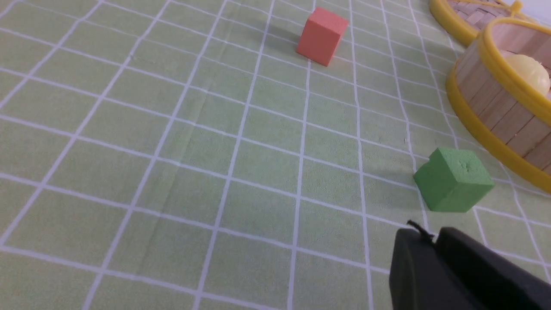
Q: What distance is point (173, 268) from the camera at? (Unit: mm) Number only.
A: 200
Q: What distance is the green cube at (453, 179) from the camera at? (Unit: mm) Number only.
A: 270
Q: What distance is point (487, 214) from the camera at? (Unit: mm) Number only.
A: 306
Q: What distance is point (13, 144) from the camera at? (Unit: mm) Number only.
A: 221
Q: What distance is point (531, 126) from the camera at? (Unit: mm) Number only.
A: 335
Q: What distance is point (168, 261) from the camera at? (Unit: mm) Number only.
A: 202
